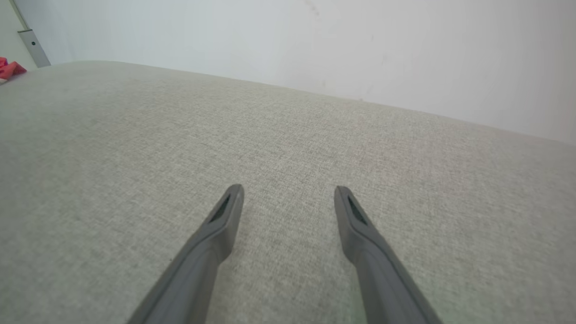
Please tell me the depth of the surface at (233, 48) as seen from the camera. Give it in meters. 0.570
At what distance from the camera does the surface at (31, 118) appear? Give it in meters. 0.203
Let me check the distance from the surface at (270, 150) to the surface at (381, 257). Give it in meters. 0.097
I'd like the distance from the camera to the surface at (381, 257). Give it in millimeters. 71
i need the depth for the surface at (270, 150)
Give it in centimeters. 15.1
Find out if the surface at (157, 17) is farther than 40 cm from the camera yes
